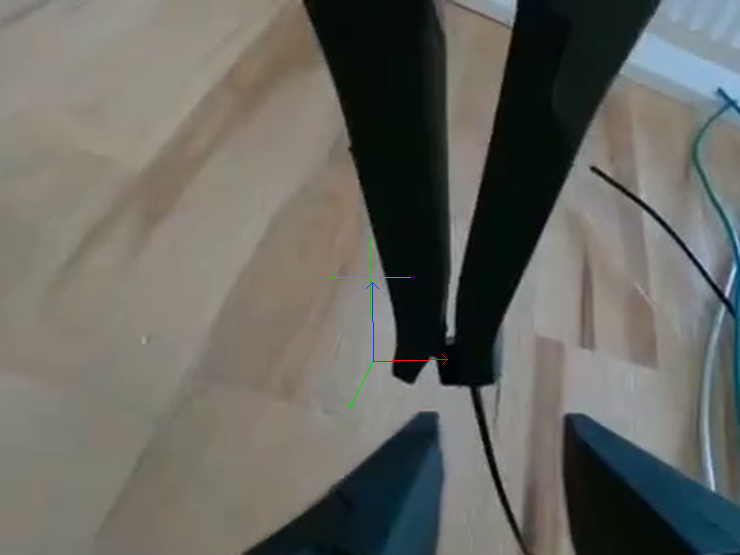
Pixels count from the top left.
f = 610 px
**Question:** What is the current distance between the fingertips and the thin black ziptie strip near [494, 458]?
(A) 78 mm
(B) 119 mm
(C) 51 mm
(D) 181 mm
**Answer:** (C) 51 mm

